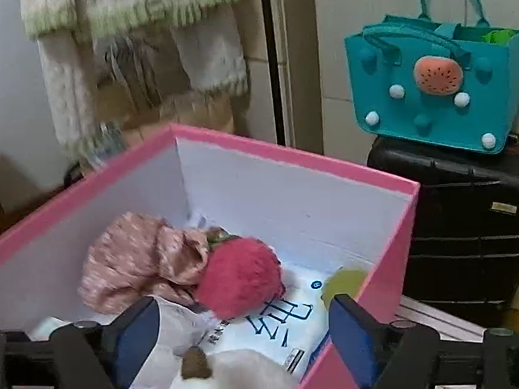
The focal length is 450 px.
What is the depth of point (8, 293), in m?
0.261
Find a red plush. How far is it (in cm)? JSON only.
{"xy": [242, 279], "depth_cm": 27.1}
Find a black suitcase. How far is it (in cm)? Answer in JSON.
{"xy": [462, 227], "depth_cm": 74.5}
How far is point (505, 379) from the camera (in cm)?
6.3
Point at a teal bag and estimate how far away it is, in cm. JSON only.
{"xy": [437, 89], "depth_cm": 66.0}
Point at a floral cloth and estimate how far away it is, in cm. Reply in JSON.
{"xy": [141, 260], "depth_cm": 28.8}
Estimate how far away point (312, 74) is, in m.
1.175
